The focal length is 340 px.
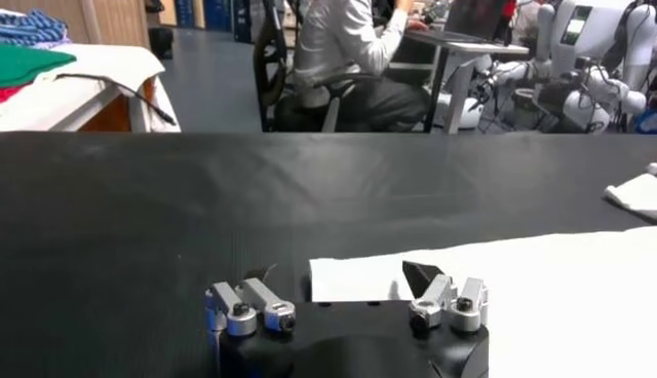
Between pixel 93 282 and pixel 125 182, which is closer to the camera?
pixel 93 282

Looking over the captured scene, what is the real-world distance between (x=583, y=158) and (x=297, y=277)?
430 mm

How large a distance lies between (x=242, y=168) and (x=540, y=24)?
79.50 inches

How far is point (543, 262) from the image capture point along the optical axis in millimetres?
272

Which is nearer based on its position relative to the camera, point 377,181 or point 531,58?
point 377,181

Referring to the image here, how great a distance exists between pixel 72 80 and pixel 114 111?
11.32 inches

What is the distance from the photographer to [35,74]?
0.53 meters

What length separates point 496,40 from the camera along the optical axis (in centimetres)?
146.5

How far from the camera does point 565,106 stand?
170.1 centimetres

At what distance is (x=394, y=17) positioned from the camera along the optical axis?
1360mm

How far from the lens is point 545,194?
14.41 inches

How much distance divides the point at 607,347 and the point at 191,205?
0.33 meters

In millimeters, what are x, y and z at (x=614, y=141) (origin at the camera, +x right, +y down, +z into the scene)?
(431, -73, 504)

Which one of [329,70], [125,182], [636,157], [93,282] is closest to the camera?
[93,282]

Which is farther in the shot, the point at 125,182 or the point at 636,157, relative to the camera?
the point at 636,157

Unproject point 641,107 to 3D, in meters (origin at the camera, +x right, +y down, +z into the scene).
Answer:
(1.338, -0.351, 1.433)

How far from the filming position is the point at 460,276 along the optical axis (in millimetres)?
255

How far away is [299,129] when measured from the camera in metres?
1.56

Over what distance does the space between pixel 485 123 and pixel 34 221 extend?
3203 millimetres

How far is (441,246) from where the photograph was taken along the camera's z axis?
286mm

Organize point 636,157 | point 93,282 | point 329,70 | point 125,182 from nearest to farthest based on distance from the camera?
point 93,282, point 125,182, point 636,157, point 329,70

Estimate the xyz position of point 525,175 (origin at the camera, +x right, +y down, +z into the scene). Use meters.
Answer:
(0.235, -0.017, 0.401)

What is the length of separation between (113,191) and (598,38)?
6.507ft
